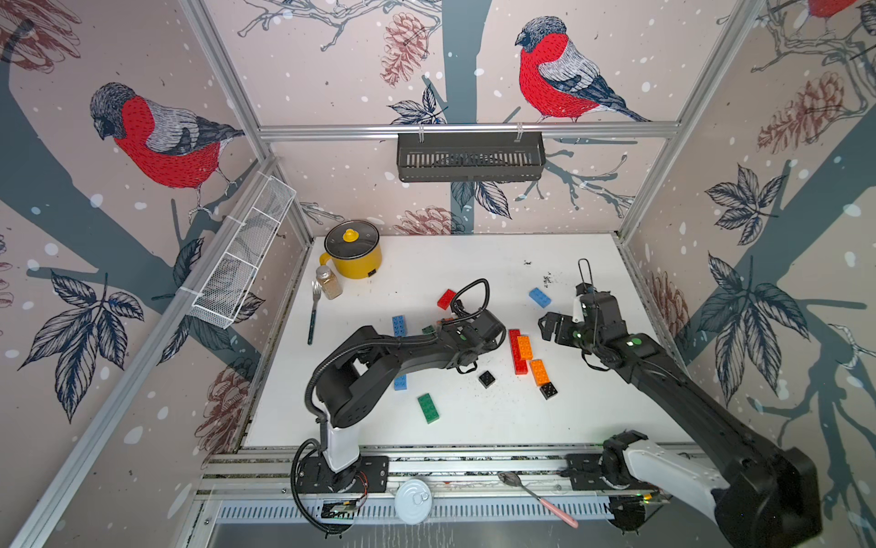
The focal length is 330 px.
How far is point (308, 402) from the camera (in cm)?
45.8
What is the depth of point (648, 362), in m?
0.534
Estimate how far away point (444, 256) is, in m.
1.160
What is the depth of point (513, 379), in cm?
88.8
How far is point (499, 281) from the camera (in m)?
1.092
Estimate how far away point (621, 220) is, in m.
1.220
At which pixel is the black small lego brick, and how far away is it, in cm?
(486, 377), 87.0 cm
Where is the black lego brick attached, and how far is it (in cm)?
(548, 390), 85.1 cm
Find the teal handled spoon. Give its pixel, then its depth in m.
(316, 288), 1.075 m
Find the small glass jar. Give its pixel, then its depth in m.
(331, 286), 1.016 m
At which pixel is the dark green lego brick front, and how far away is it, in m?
(430, 413), 0.822 m
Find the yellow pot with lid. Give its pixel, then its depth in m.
(352, 253), 1.017 m
